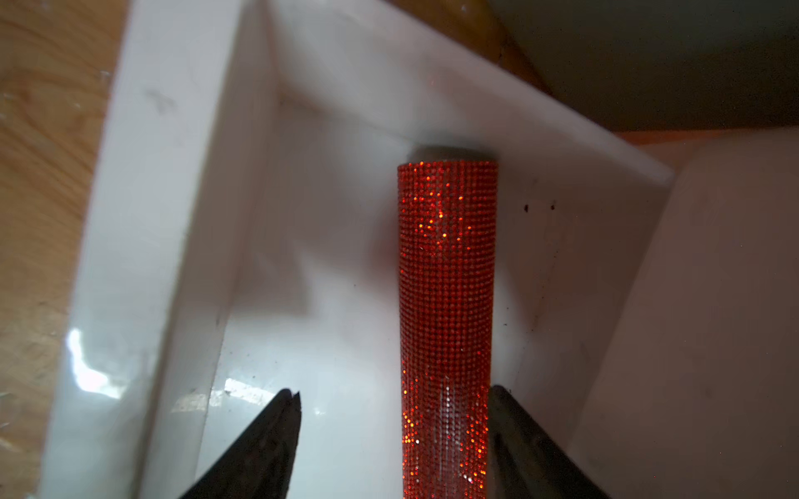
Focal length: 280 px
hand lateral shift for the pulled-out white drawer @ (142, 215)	left: 5 cm
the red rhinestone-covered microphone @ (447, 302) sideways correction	right: 2 cm
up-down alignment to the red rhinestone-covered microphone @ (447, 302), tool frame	up: 2 cm
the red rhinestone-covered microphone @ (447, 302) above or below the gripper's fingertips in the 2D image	above
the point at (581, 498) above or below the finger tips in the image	below
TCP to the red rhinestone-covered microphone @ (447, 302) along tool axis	2 cm
